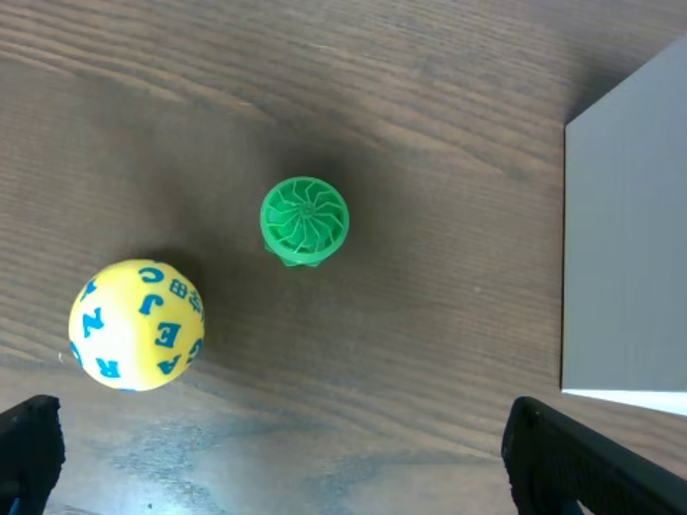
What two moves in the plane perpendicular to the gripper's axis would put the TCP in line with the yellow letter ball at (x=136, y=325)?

left: 0.062 metres, down: 0.046 metres

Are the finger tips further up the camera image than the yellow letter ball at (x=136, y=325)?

nope

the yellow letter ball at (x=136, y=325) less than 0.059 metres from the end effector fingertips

nope

